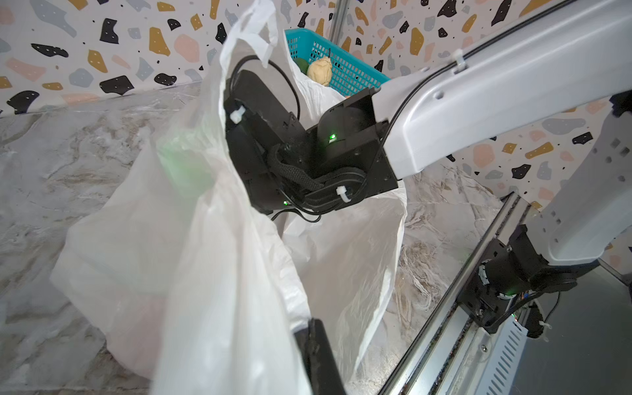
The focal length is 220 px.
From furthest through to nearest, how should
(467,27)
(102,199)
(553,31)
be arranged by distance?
(467,27)
(102,199)
(553,31)

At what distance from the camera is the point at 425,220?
48.8 cm

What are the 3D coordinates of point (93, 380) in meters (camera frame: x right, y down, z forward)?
(-0.243, 0.178, 0.245)

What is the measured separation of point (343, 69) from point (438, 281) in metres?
0.554

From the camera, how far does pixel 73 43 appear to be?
0.414 metres

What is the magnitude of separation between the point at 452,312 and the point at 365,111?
1.249 feet

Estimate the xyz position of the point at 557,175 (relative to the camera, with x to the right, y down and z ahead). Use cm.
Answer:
(59.2, -7.6, 53.4)

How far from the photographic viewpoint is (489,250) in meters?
0.474

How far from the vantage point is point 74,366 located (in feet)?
0.813

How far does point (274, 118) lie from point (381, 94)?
0.087 metres

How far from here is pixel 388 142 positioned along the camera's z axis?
15.9 cm

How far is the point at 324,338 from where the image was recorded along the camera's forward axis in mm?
72

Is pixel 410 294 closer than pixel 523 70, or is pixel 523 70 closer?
pixel 523 70

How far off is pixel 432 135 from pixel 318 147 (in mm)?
90

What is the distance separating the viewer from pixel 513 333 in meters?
0.391

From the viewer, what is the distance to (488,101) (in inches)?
5.52

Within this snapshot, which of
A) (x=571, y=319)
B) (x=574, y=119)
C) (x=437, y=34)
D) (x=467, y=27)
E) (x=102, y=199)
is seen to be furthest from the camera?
(x=437, y=34)

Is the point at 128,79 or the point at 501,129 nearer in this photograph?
the point at 501,129

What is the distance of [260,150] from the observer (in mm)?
175

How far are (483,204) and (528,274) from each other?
0.886 ft

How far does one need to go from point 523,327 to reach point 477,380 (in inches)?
6.02

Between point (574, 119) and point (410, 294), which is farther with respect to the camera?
point (574, 119)

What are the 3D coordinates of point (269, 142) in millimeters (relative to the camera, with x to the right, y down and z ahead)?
(-33, -48, 171)
